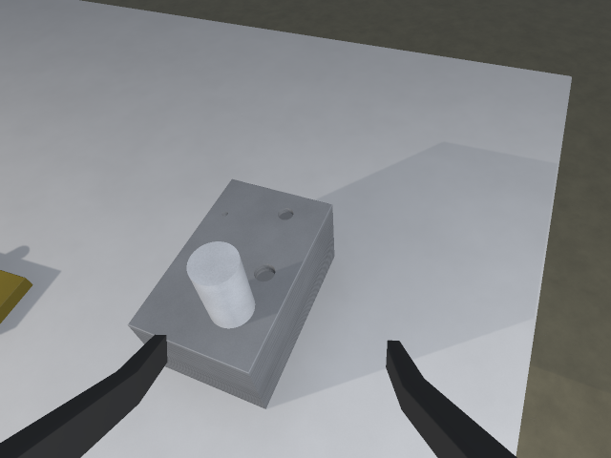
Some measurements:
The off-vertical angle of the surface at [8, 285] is 90 deg.
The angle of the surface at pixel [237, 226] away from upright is 90 deg.
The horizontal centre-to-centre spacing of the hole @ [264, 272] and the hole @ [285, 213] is 5.0 cm.
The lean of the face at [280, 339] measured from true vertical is 0 deg.
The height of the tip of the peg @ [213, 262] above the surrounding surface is 4.7 cm.
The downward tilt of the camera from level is 51 deg.
